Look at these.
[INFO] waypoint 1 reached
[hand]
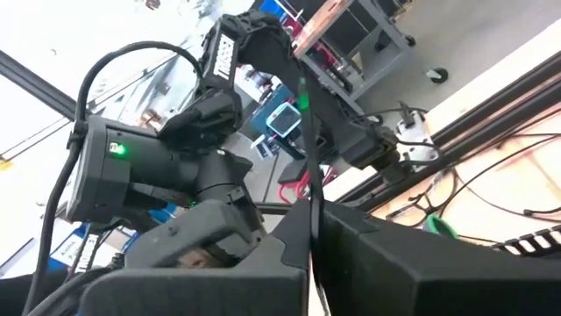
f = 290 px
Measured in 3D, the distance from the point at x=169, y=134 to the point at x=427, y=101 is 2336 millimeters.
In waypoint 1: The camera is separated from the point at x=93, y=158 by 189 millimeters.
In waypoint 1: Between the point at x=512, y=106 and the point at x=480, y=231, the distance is 218 millimeters.
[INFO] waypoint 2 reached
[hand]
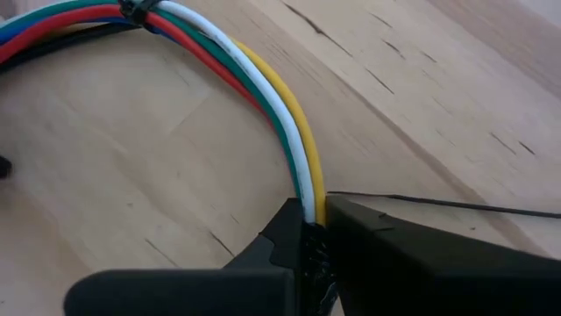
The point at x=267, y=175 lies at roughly 121 millimeters from the camera.
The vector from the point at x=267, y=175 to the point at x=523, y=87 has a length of 121 millimeters.
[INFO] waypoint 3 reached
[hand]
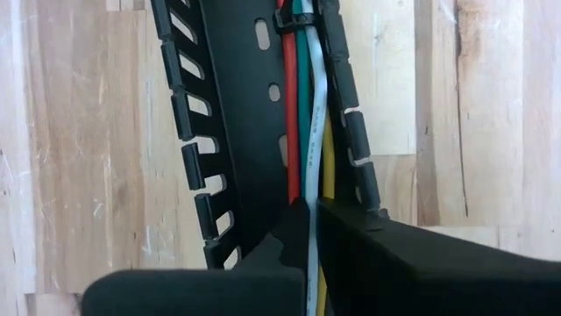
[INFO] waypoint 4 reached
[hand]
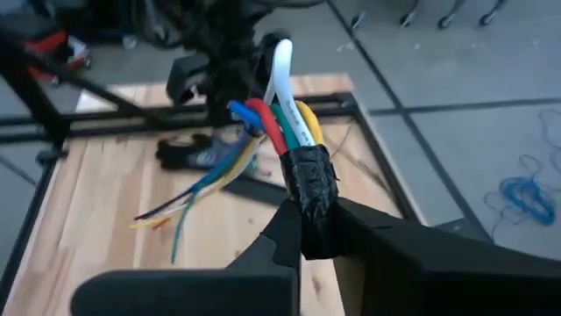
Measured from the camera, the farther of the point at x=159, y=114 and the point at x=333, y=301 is the point at x=159, y=114.
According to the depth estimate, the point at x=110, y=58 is 2246 millimeters from the camera.
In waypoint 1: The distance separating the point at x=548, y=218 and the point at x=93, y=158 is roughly 473 millimeters.
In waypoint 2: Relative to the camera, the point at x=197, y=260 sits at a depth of 114 millimeters.
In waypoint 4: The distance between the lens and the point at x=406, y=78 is 2404 millimeters.
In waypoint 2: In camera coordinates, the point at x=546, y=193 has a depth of 117 millimeters.
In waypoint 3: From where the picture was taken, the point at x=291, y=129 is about 114 millimeters away.
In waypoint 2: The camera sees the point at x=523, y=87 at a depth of 126 millimeters.
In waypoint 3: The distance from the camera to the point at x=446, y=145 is 119 millimeters.
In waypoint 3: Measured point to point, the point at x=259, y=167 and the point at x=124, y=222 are 67 millimeters apart.
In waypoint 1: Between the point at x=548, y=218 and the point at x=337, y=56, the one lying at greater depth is the point at x=337, y=56.
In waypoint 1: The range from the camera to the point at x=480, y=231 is 387 millimeters.
